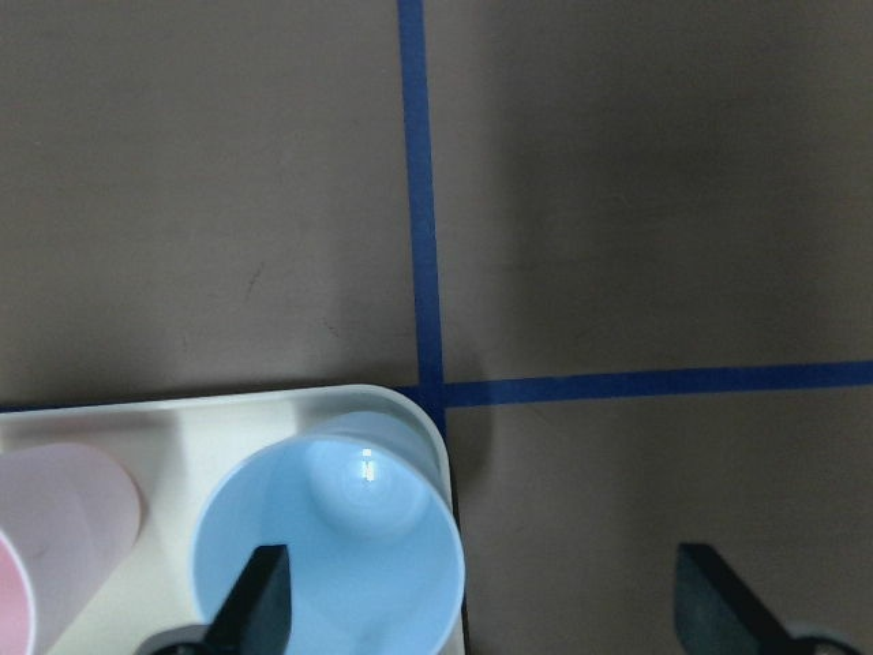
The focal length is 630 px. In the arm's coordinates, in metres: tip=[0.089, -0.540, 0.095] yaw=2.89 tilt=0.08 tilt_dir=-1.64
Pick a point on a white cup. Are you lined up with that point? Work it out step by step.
White cup: at (68, 501)
Spot straight below the gripper: (476, 462)
Error right in the image: about -0.138 m
Error up in the image: about 0.001 m
Image right, in the arm's axes = (cos(yaw), sin(yaw)) = (cos(2.89), sin(2.89)) = (-0.969, 0.249)
Image up, in the arm's axes = (-sin(yaw), cos(yaw)) = (-0.249, -0.969)
Move = error right * image right + error up * image up = -0.138 * (-0.969, 0.249) + 0.001 * (-0.249, -0.969) = (0.133, -0.035) m
Goal = tip + move = (0.089, -0.540) + (0.133, -0.035) = (0.222, -0.575) m
Distance to move = sqrt(0.133^2 + (-0.035)^2) = 0.138 m
Lined up (within 0.02 m)? 0.138 >= 0.02, so no
